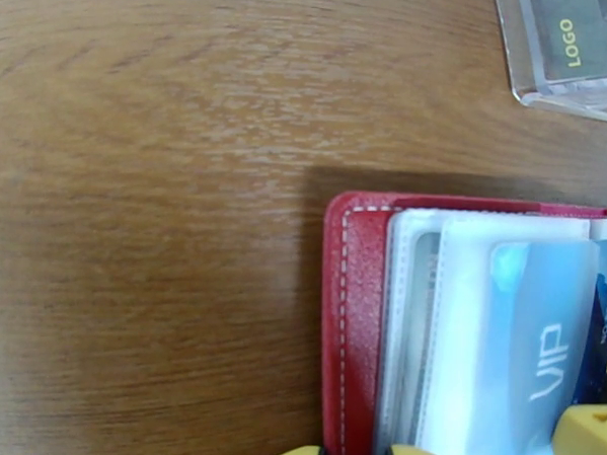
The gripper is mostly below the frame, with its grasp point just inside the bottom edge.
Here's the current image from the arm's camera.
In the image from the wrist camera, what shift lines the gripper up on the red card holder at 346,330, in centimetres? Return JSON. Positive means right and up. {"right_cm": -0.6, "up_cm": 3.1}
How far does the red card holder at 346,330 lie from the point of view of this shot, in centimetres? Return JSON. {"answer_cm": 8.4}
